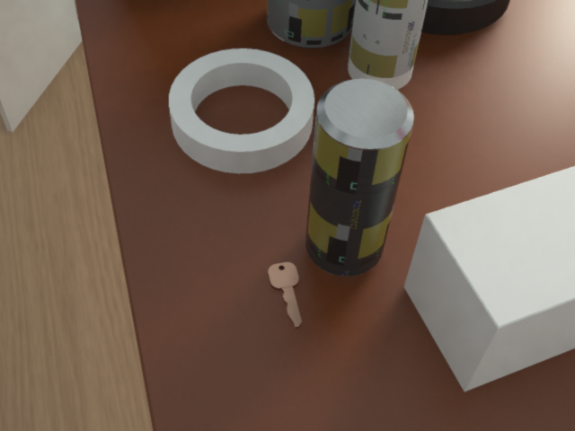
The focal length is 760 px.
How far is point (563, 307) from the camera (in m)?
0.406
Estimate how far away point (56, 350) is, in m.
1.466
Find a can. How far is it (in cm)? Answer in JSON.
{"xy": [355, 173], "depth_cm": 41.4}
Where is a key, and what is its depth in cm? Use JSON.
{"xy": [287, 285], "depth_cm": 49.3}
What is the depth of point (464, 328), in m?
0.429
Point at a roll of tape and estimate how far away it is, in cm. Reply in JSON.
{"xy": [234, 146], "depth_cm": 53.7}
